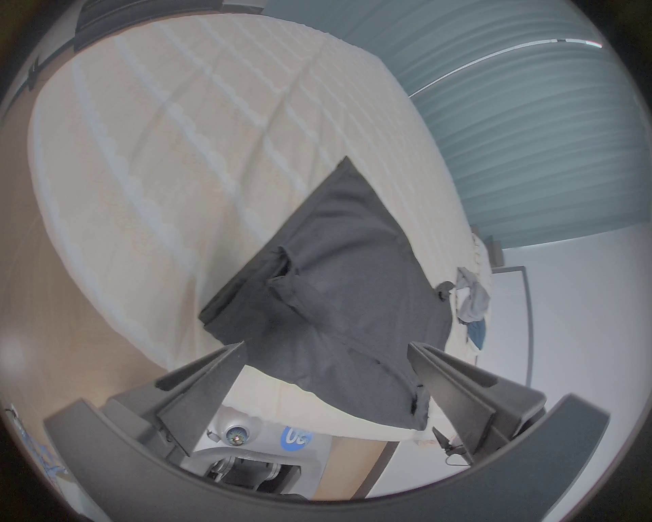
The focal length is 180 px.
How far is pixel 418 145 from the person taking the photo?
1.883ft

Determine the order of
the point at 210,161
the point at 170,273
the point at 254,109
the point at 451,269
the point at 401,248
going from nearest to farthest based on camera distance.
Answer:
the point at 170,273
the point at 210,161
the point at 254,109
the point at 401,248
the point at 451,269

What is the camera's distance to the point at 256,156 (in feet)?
0.547

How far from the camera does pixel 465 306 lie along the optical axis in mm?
557

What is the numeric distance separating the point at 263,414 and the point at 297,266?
0.530 feet

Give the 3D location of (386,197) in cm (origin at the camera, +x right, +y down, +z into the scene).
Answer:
(12.2, -12.3, 32.3)

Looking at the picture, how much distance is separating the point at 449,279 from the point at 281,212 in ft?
2.052

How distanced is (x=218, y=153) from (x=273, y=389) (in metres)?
0.242

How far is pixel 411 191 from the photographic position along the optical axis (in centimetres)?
41.4

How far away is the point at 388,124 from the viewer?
41.4 centimetres

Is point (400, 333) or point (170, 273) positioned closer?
point (170, 273)

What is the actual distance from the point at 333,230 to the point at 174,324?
0.623ft

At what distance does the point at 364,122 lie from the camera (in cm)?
32.4

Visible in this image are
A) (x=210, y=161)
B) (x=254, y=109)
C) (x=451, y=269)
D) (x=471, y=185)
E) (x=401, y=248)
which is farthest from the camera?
(x=471, y=185)

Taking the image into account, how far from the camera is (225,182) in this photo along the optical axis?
0.145 meters

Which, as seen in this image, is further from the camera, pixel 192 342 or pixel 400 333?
pixel 400 333

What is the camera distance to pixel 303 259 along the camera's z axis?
0.184m

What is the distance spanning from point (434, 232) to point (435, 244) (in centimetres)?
3.6

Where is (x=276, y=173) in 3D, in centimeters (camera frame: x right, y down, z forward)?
(-5.4, -9.8, 18.2)

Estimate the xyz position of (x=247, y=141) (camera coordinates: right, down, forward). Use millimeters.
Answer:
(-85, -130, 160)

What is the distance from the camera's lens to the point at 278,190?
182mm

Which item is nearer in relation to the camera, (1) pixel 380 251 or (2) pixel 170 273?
(2) pixel 170 273

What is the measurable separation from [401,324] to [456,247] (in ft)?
2.111
